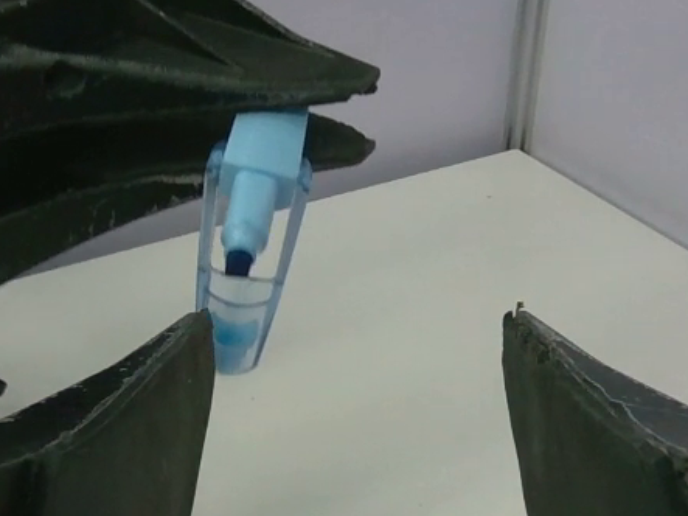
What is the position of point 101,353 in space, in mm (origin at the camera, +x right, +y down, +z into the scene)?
(-218, 86, 614)

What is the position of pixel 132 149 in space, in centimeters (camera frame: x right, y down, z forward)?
(-5.8, -3.0, 18.7)

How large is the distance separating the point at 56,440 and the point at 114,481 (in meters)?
0.014

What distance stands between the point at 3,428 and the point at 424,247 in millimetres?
671

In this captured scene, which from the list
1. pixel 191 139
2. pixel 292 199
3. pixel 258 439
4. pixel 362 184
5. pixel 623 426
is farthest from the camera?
pixel 362 184

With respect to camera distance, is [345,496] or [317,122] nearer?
[317,122]

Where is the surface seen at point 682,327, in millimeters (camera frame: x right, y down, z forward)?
(317, 65, 617)

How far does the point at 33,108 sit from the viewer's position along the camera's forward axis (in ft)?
0.525

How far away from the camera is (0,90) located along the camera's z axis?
6.08 inches

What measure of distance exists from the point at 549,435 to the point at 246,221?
78 mm

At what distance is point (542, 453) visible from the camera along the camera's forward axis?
114mm

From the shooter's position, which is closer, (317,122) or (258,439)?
(317,122)

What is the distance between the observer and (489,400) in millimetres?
549

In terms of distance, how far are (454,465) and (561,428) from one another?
41.7 cm

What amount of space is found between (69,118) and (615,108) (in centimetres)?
76.6

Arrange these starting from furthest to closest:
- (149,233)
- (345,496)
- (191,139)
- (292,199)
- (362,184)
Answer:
(362,184)
(149,233)
(345,496)
(191,139)
(292,199)

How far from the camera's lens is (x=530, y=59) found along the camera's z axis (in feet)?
2.938

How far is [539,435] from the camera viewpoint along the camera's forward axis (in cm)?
11.7

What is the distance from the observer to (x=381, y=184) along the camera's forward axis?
2.847ft

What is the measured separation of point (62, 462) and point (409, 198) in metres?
0.773

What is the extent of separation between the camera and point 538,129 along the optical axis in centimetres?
93.7

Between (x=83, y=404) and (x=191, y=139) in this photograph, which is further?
(x=191, y=139)

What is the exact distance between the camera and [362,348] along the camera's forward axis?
0.607 m
